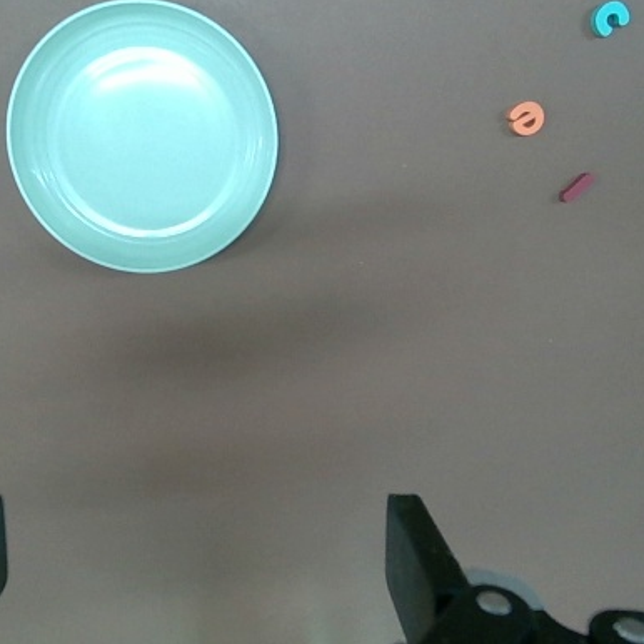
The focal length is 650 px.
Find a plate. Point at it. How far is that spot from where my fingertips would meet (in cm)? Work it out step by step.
Where the fingertips would meet: at (198, 508), depth ≈ 16.4 cm
Plate: at (142, 124), depth ≈ 48.7 cm
Ahead = object depth - fingertip depth = 48.7 - 16.4 = 32.3 cm
Right of the fingertips ≈ -6.2 cm
Down from the fingertips ≈ -16.8 cm
Straight-line distance = √(ahead² + right² + down²) = √(32.3² + (-6.2)² + (-16.8)²) = 36.9 cm
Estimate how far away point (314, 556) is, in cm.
59.0
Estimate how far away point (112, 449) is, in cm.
55.8
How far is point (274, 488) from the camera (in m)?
0.571
